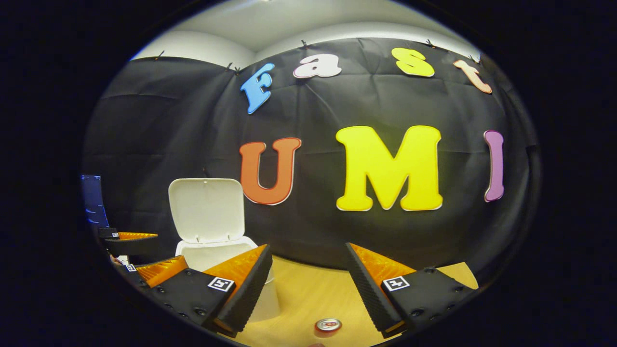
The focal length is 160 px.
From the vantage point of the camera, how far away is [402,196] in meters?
0.427

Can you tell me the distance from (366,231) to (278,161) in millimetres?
454

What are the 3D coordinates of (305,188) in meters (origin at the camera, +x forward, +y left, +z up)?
(0.569, 0.016, -0.042)

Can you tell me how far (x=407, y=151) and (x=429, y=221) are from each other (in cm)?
28.1

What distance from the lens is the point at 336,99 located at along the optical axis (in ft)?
1.748

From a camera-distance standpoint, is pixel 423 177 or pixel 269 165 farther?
pixel 269 165

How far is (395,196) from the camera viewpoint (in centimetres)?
43.6

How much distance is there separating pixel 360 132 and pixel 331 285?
65.4 cm

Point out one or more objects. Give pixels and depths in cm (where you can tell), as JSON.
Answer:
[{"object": "wooden table", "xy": [313, 294], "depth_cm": 40.3}, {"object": "bin", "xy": [212, 248], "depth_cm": 31.7}, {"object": "pop can", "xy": [328, 326]}, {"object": "lit laptop screen", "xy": [92, 200]}]

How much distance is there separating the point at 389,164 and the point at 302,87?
536 mm

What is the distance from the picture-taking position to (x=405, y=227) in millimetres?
421

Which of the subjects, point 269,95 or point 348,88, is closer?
point 348,88

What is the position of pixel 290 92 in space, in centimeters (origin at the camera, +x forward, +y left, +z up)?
(62.5, 9.2, 45.9)

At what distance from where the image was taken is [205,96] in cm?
69.6

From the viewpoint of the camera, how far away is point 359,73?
0.498 meters

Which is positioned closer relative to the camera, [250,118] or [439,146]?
[439,146]

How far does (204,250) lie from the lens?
0.301 metres

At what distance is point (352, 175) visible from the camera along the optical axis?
0.496 meters
